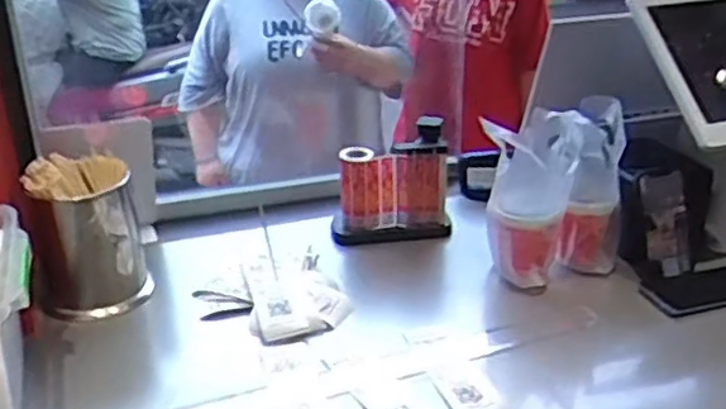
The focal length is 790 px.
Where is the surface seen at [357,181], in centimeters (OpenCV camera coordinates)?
(-0.8, -3.3, 114.0)

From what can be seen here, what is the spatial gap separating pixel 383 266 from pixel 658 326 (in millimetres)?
385

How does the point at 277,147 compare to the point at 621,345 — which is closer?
the point at 621,345

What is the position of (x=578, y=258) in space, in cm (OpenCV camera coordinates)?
(29.0, 7.3, 106.5)

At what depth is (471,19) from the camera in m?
2.26

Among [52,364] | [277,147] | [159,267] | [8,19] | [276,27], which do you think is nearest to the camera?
[52,364]

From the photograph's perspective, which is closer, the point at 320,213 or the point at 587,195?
the point at 587,195

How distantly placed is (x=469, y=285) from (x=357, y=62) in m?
1.10

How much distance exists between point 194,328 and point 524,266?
429 mm

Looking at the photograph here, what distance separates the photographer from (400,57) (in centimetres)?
216.4

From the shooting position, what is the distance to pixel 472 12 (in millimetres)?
2260

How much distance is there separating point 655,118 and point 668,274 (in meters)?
0.33

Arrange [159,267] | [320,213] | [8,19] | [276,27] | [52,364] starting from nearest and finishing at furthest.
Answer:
[52,364], [8,19], [159,267], [320,213], [276,27]

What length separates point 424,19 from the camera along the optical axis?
2.18 metres

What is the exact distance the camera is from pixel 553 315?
1.00 m

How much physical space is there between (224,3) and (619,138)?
1.33 metres

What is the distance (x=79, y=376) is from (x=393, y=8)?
1.64m

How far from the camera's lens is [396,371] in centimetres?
89.9

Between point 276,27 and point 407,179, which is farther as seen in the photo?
point 276,27

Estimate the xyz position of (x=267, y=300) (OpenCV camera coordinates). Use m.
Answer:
(-0.119, 0.120, 0.987)

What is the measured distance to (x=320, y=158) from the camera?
64.28 inches

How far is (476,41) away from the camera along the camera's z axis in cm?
223.9

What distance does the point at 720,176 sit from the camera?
117.7 cm
